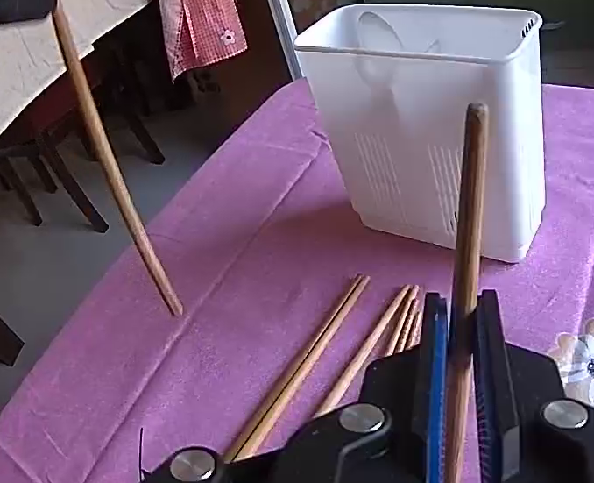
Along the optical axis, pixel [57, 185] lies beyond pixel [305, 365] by 194.1 centimeters.
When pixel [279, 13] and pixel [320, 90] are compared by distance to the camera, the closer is pixel [320, 90].
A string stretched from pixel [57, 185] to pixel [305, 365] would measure 225.6 centimeters.
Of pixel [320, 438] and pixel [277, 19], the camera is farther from pixel [277, 19].
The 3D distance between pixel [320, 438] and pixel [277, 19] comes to 135.9 centimeters.
